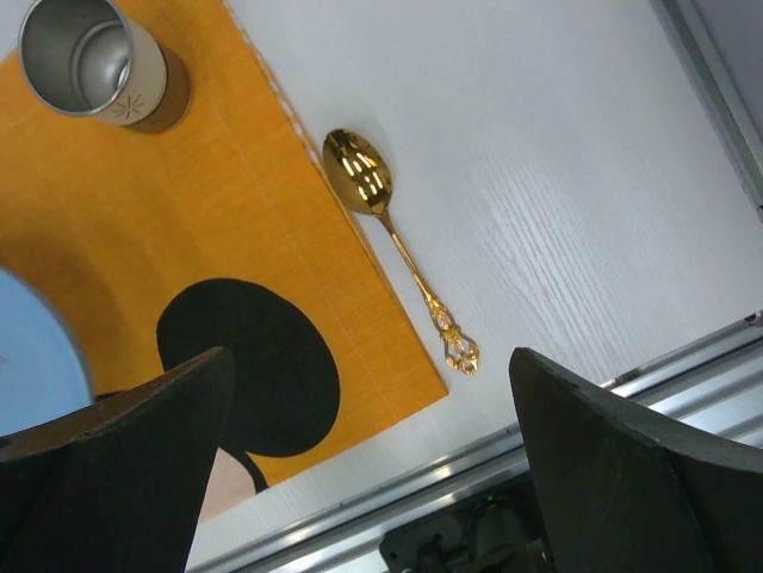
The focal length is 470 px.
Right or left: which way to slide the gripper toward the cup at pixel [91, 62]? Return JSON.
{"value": "left"}
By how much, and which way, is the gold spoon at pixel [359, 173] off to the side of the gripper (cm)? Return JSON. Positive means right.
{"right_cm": -1.1}
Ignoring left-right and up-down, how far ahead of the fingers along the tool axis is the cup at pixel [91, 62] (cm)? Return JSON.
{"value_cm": 26.3}
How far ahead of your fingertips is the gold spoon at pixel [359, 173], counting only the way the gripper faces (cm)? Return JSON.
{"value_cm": 19.3}
